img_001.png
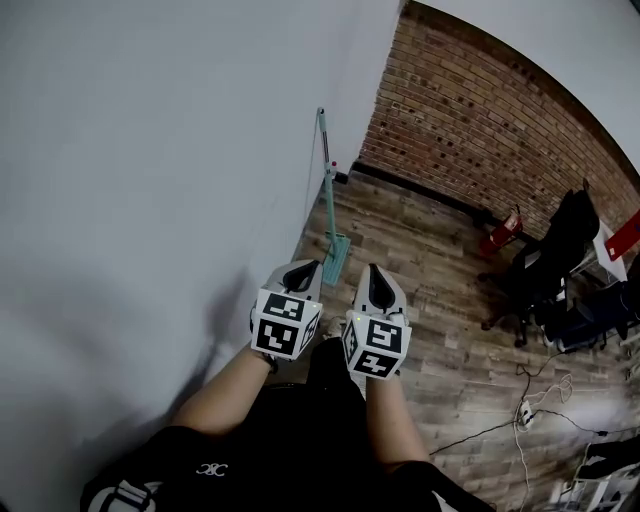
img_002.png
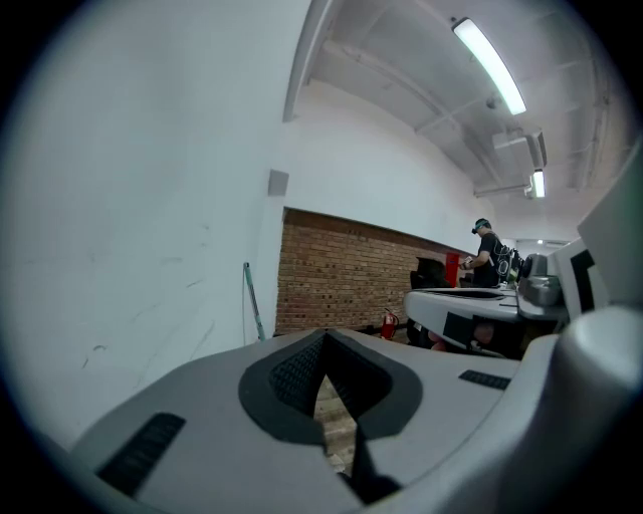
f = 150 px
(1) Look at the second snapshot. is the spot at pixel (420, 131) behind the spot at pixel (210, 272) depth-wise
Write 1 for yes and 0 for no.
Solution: 1
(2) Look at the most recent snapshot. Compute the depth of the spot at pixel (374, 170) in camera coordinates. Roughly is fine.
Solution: 5 ft
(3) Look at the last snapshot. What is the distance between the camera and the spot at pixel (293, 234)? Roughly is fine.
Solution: 5 ft
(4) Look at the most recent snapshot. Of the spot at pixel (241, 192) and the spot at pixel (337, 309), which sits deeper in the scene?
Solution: the spot at pixel (337, 309)
